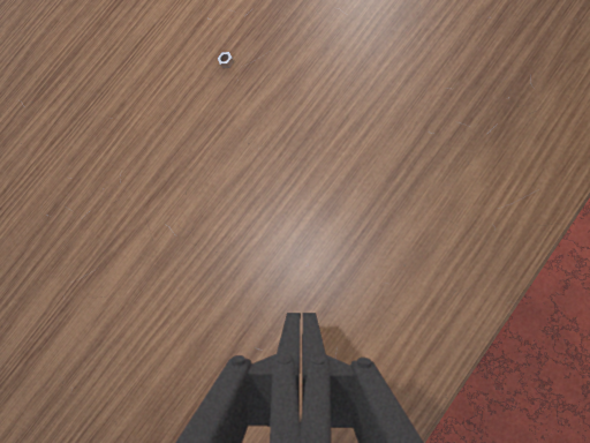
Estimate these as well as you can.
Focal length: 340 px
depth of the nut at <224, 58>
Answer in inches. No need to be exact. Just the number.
10
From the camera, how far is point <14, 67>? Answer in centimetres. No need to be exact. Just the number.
30
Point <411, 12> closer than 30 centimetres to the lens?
yes
